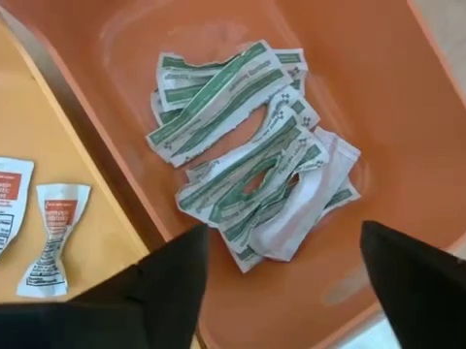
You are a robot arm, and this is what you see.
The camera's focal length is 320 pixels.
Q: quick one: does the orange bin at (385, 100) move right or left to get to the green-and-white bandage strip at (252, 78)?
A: left
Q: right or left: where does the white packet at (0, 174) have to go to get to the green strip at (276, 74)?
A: right
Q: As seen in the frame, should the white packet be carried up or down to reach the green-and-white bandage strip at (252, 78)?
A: up
